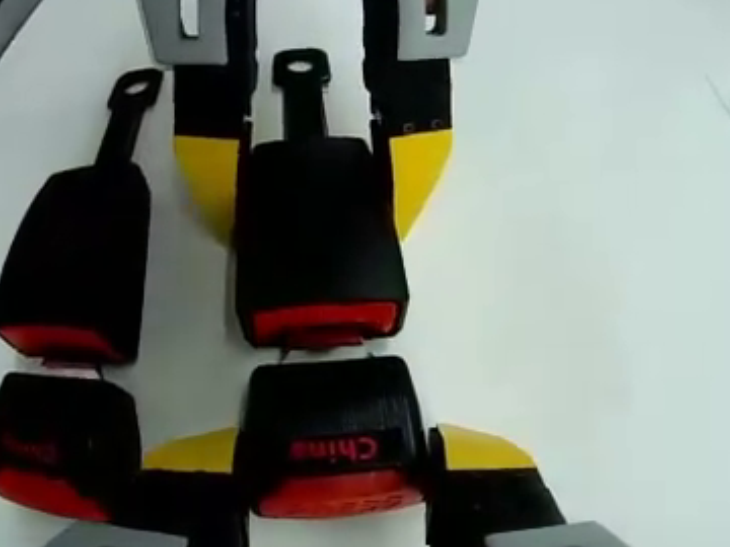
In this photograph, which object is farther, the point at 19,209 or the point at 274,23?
the point at 274,23

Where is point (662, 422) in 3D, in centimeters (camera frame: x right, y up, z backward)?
(13.0, -6.5, -14.6)

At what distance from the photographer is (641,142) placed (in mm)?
223

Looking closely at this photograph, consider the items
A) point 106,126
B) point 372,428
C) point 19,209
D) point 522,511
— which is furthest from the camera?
point 106,126

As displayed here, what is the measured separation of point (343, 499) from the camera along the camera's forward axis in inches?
4.13

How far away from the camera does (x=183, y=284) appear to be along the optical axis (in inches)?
5.87

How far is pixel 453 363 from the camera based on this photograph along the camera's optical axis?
149mm

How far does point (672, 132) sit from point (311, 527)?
1.040ft

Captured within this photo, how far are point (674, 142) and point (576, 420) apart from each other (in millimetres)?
214

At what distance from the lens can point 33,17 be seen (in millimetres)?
228

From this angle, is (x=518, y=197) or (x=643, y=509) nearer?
(x=643, y=509)

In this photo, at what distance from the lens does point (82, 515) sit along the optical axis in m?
0.089

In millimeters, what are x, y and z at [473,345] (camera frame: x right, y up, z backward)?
(40, -26, -153)

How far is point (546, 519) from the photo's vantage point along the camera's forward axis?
0.226ft

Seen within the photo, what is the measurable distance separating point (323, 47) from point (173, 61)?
14.1cm

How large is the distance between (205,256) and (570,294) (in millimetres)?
148

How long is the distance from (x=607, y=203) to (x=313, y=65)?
16.2 cm

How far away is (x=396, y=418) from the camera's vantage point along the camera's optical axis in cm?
11.8

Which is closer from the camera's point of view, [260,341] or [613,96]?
[260,341]

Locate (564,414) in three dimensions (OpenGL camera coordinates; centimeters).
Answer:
(7.6, -5.3, -14.5)

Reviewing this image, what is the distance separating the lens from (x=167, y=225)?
0.519 feet

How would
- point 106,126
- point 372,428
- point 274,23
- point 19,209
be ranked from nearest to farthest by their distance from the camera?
point 372,428, point 19,209, point 106,126, point 274,23

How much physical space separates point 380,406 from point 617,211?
6.32 inches
